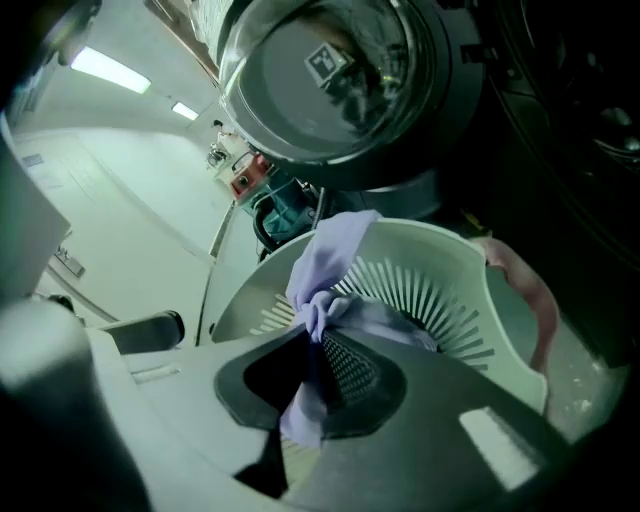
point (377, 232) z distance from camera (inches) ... 5.9
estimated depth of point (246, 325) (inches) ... 9.3
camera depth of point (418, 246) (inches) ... 5.1
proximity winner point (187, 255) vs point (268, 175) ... point (268, 175)
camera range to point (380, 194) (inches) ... 14.7
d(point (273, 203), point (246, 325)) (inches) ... 19.9
